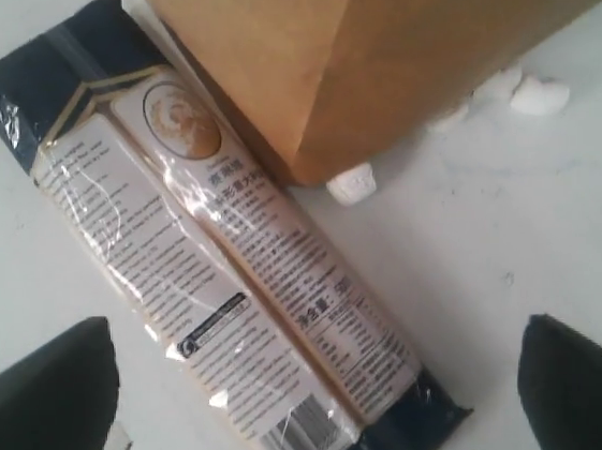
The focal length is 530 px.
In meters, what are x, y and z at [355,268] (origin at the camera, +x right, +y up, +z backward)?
(0.030, -0.024, -0.288)

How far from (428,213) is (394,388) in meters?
0.102

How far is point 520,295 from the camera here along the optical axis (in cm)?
29.9

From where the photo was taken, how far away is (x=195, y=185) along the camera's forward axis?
25.5 centimetres

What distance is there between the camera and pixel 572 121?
13.04 inches

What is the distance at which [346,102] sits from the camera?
195 mm

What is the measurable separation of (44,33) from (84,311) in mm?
138

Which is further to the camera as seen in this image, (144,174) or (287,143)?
(144,174)

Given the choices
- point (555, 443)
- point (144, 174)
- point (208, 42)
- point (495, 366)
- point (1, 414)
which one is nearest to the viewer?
point (1, 414)

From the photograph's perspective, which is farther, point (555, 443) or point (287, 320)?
point (287, 320)

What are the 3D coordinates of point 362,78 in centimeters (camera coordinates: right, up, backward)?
(2.1, 5.1, -18.2)

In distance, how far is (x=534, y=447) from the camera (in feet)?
0.919

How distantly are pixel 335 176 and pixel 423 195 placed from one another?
63 millimetres

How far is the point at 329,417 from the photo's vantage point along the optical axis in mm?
243

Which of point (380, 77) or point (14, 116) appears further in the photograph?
point (14, 116)

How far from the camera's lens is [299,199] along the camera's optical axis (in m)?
0.287

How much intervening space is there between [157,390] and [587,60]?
0.331 m

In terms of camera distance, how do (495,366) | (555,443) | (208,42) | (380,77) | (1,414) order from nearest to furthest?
(1,414) → (555,443) → (380,77) → (208,42) → (495,366)

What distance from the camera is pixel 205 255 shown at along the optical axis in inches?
10.00

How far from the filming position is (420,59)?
18.7 cm

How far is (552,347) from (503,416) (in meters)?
0.201

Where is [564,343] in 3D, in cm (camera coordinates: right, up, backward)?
(5.0, -2.2, -10.0)

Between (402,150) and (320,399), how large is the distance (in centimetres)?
14.8
